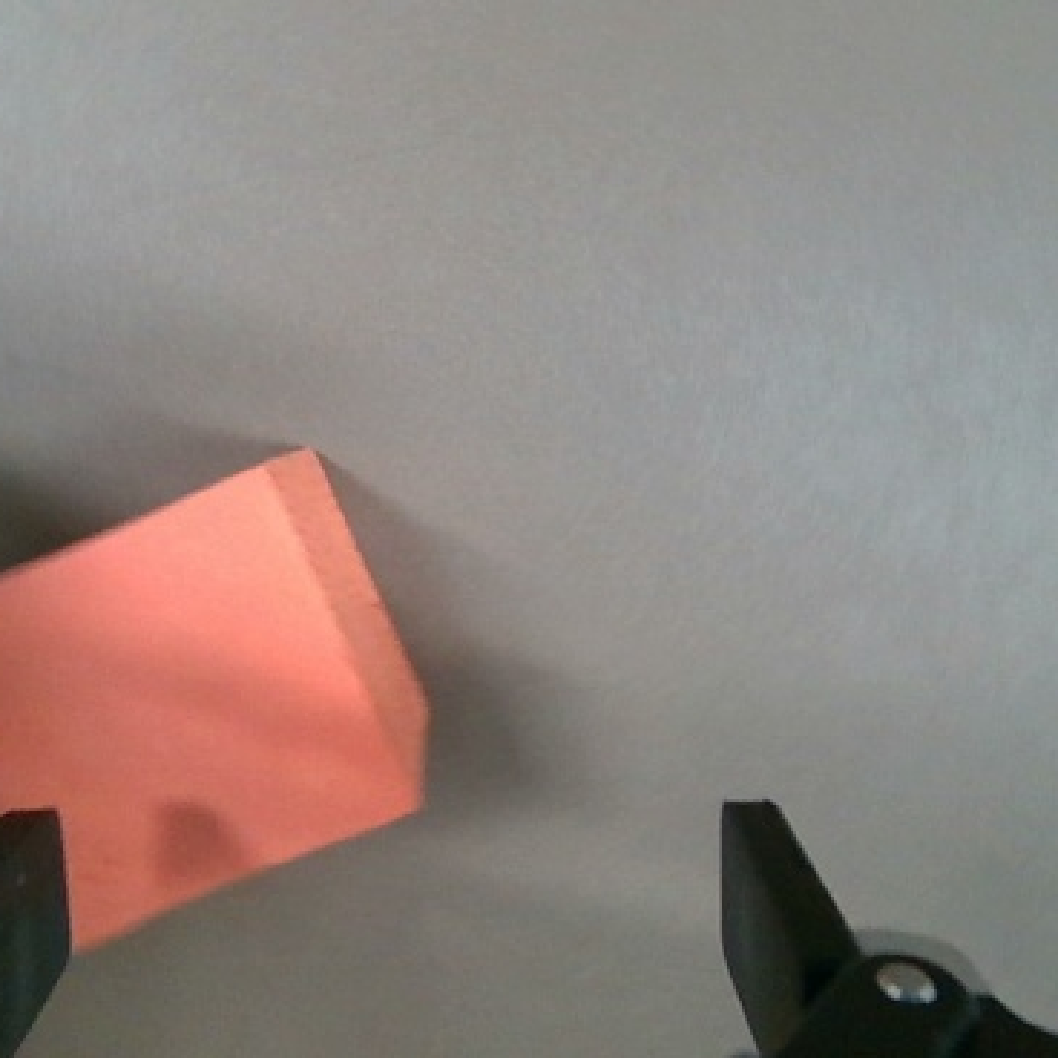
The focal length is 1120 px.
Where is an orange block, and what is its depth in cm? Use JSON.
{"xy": [191, 679], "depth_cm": 17.0}
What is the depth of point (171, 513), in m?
0.170
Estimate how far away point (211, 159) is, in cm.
22.9
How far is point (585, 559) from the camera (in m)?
0.231
